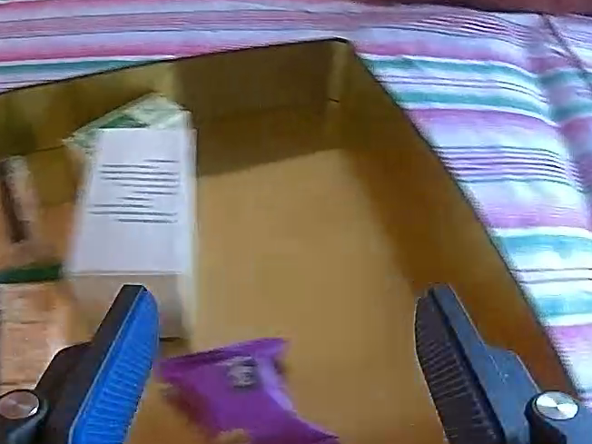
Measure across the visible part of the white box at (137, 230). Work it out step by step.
Physical size ≈ 5.3 cm
Edge pixels: (74, 229), (194, 231)
Size in pixels = √((194 − 74)² + (231 − 229)²) = 120 px
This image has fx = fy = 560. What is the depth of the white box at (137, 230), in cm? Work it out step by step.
Depth = focal length × physical size ÷ size in pixels = 560 × 5.3 ÷ 120 = 24.7 cm
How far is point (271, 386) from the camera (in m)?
0.204
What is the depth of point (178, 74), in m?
0.343
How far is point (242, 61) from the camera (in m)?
0.350
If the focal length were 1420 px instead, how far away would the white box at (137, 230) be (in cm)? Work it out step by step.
Depth = focal length × physical size ÷ size in pixels = 1420 × 5.3 ÷ 120 = 62.7 cm
